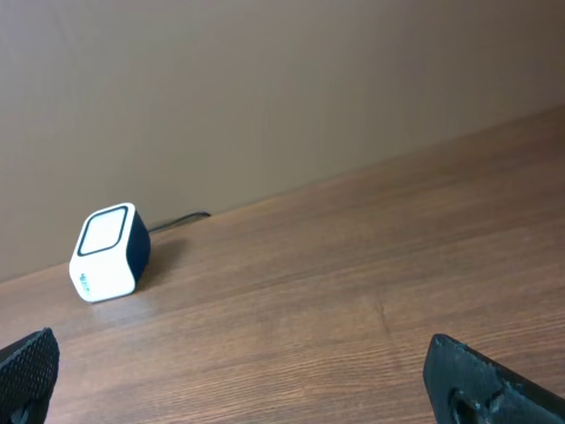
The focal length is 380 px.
Query: From the camera, how far is the surface at (545,169)? A rough figure will do.
Result: 18 in
Query: Could you figure out which of the scanner located at (108,254) and the surface at (112,161) is farther away?
Result: The surface at (112,161)
Query: Which is the closer of the two, the surface at (453,148) or the surface at (172,393)?
Result: The surface at (172,393)
